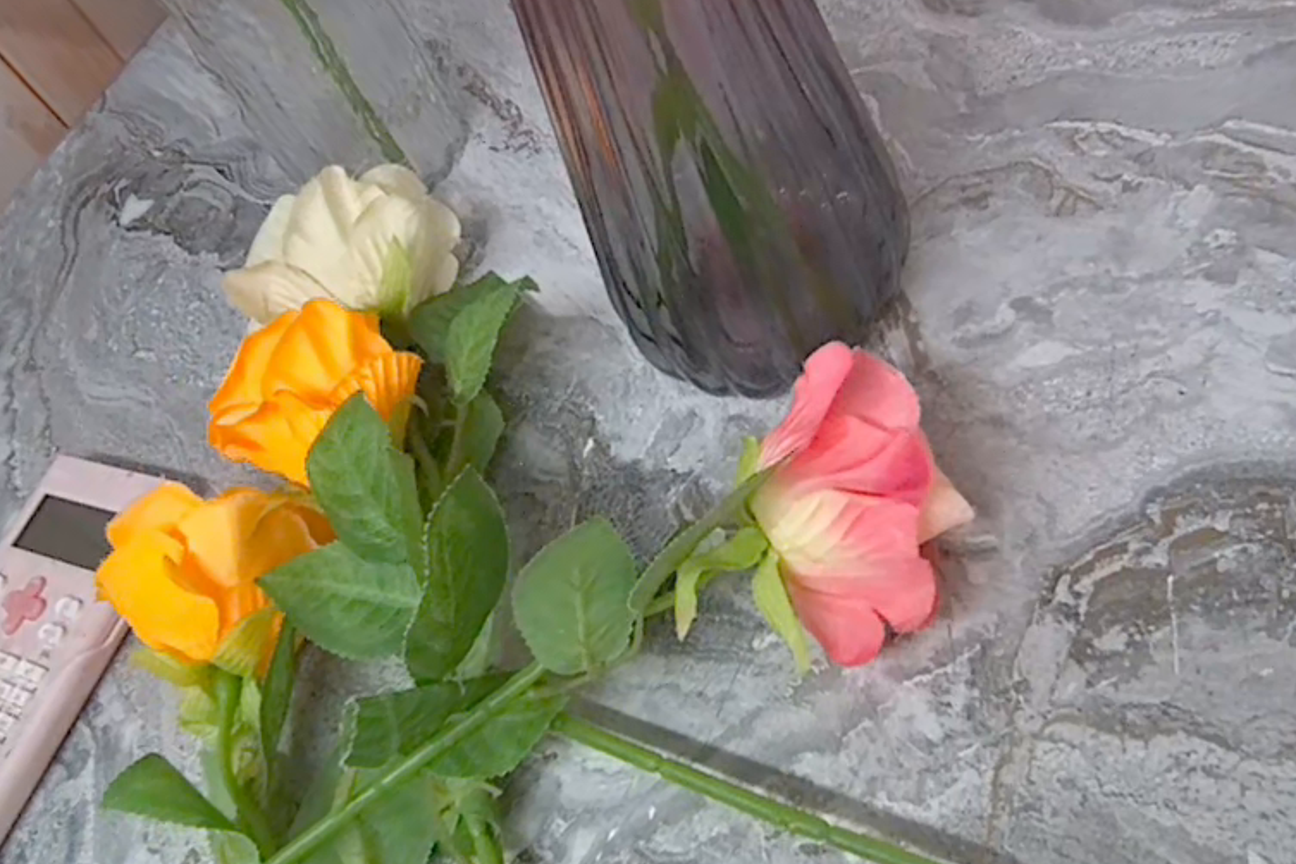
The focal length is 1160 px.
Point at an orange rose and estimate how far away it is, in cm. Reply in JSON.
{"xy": [315, 358], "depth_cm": 38.2}
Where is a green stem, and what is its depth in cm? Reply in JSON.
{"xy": [487, 845], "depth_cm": 32.2}
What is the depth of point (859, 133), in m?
0.35
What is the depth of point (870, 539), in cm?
30.9
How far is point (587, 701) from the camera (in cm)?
35.4
